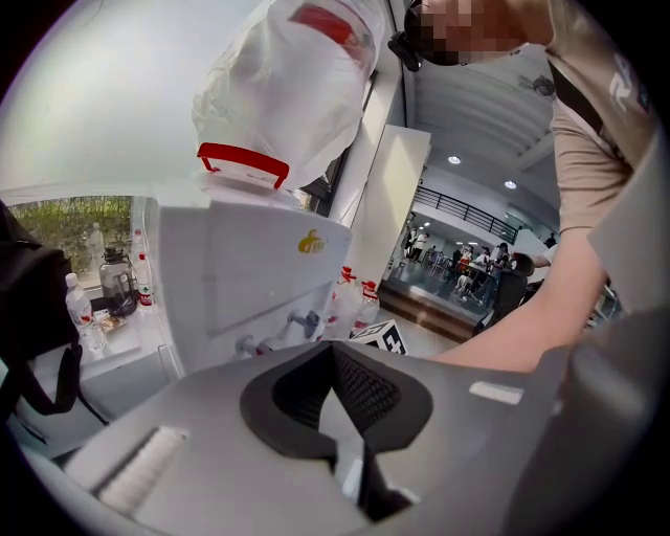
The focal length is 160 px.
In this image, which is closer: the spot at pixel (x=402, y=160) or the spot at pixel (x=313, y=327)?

spot at pixel (x=313, y=327)

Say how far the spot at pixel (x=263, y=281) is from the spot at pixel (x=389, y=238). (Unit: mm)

1256

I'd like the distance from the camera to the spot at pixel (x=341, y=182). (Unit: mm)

1323

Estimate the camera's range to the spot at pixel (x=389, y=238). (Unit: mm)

1248

